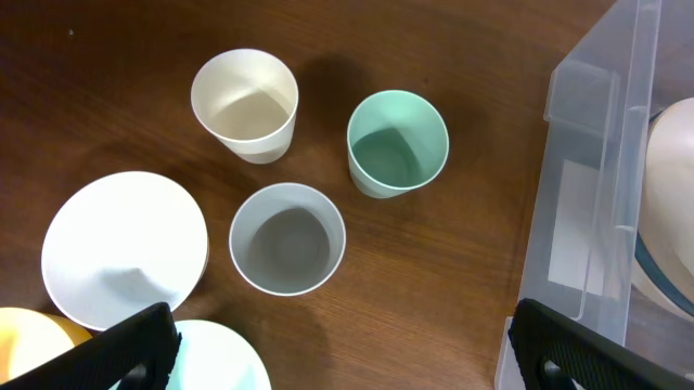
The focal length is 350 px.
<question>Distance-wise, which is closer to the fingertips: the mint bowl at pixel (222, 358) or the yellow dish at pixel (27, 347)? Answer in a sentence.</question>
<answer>The mint bowl is the nearer one.</answer>
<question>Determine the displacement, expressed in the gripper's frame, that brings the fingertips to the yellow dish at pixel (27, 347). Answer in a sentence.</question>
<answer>In the end effector's own frame, reaching the yellow dish at pixel (27, 347) takes a move of 255mm to the left, 159mm down and 126mm forward.</answer>
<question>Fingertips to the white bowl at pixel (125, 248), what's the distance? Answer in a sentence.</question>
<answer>That's about 288mm.</answer>
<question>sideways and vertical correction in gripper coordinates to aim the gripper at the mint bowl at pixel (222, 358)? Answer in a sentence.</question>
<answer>In the tool frame, pointing the fingers straight at the mint bowl at pixel (222, 358) calls for a shift of 105mm to the left and 180mm down.</answer>
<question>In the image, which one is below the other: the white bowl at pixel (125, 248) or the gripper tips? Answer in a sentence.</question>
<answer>In the image, the gripper tips are below the white bowl at pixel (125, 248).</answer>
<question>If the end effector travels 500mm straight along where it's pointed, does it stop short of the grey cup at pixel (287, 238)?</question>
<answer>no</answer>
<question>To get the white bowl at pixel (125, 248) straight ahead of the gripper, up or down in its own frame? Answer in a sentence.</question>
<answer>For pointing at the white bowl at pixel (125, 248), the required vertical shift in the gripper's own frame is down.</answer>
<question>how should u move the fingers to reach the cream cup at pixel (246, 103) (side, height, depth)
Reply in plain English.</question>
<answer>To get to the cream cup at pixel (246, 103): 92mm to the left, 8mm up and 251mm forward.</answer>
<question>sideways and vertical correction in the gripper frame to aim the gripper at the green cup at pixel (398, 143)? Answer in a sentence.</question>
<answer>To line the gripper up with the green cup at pixel (398, 143) in its own frame, it should move 48mm to the right and 31mm down.</answer>
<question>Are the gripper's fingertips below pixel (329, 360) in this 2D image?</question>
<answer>No.</answer>
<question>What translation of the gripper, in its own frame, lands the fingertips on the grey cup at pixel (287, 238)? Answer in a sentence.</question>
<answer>In the tool frame, the offset from the fingertips to the grey cup at pixel (287, 238) is 55mm to the left, 103mm down and 199mm forward.</answer>
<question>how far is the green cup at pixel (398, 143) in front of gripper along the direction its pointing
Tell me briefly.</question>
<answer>Around 254mm forward.</answer>
